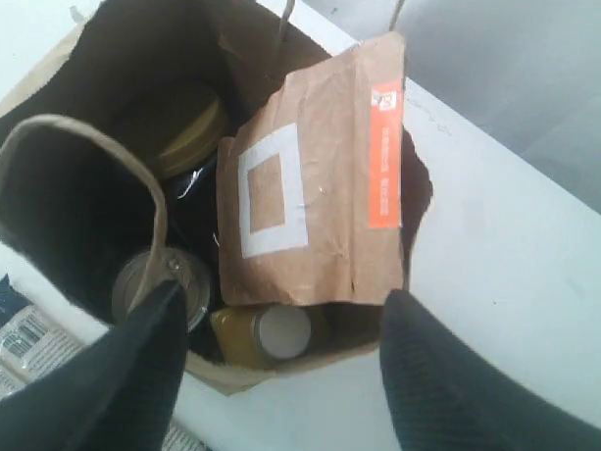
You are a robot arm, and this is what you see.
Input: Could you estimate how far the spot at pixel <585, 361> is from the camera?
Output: 52.9 cm.
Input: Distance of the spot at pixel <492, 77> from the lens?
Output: 64.0 cm.
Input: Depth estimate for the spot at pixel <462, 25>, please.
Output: 59.9 cm.
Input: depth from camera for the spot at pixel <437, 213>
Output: 56.0 cm.
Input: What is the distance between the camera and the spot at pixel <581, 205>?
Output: 60.2 cm.
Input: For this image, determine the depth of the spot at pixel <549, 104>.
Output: 63.4 cm.
